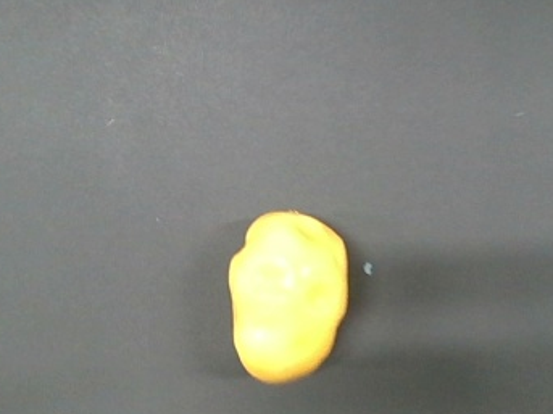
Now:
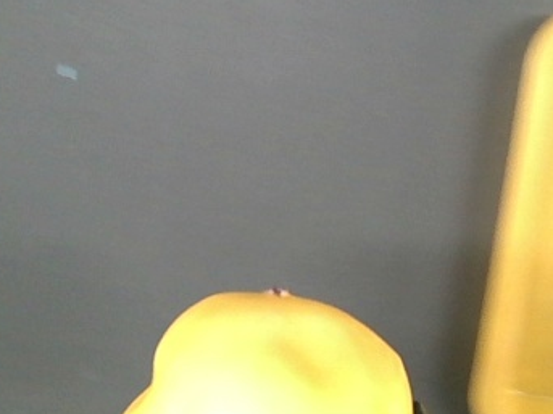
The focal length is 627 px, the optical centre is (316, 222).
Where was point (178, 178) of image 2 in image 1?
[493, 354]
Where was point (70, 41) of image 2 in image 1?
[367, 241]
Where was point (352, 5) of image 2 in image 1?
out of view
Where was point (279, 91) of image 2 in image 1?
out of view
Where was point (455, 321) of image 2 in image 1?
out of view
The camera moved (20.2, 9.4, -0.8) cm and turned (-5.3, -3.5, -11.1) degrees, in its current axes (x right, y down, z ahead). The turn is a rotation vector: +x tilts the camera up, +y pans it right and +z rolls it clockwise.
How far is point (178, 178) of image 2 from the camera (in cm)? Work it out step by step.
Same point in image 1: (493, 354)
Lens distortion: small
Corrected for the turn = (493, 354) rotated by (5.3, 3.5, 11.1) degrees = (508, 332)
Disparity in x = 508 - 178 = 330 px
Pixels from centre = 508 - 316 = 192 px
Depth = (focal length * move right - pixels from centre * move ahead) / disparity = (627 * 20.2 - 192 * (-0.8)) / 330 = (12665.4 - (-153.6)) / 330 = 12819 / 330 = 38.8 cm
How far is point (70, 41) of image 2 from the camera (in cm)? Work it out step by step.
Same point in image 1: (367, 241)
Lens distortion: small
Corrected for the turn = (367, 241) rotated by (5.3, 3.5, 11.1) degrees = (407, 196)
Disparity in x = 407 - 70 = 337 px
Pixels from centre = 407 - 316 = 91 px
Depth = (focal length * move right - pixels from centre * move ahead) / disparity = (627 * 20.2 - 91 * (-0.8)) / 337 = (12665.4 - (-72.8)) / 337 = 12738.2 / 337 = 37.8 cm
